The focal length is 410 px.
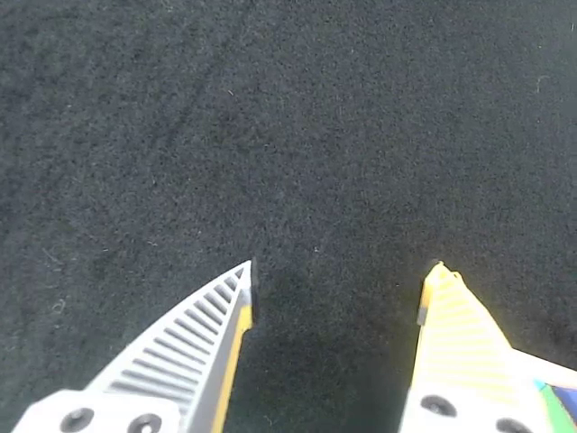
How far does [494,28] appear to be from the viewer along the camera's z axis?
0.260 metres

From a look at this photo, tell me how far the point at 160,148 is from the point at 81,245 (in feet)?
0.168

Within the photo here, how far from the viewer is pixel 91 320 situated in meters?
0.150

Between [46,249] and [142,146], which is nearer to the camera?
[46,249]

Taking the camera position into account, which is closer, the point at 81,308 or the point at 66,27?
the point at 81,308

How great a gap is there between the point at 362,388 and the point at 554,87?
22.3 cm

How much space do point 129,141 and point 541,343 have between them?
0.213 m

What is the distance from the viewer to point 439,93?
231mm

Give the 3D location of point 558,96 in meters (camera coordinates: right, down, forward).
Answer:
(0.175, -0.071, 0.256)

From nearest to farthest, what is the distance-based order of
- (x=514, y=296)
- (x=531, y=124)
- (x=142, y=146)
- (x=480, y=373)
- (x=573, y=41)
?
(x=480, y=373), (x=142, y=146), (x=514, y=296), (x=531, y=124), (x=573, y=41)

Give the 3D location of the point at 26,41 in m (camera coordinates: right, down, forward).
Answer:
(-0.108, -0.073, 0.176)

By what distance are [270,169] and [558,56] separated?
0.220 metres

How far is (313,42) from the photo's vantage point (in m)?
0.218

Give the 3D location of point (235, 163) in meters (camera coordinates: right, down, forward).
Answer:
(-0.020, -0.021, 0.185)

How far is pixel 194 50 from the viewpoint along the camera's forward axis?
0.197 metres

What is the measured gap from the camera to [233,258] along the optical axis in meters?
0.171

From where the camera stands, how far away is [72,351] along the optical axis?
5.73 inches

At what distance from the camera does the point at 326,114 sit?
0.677 ft

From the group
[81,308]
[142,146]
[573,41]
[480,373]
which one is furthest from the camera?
[573,41]

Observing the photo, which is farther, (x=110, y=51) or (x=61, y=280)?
(x=110, y=51)

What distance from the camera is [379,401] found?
0.169m

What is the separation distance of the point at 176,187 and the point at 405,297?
11.3 cm

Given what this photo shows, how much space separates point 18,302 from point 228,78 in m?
0.129
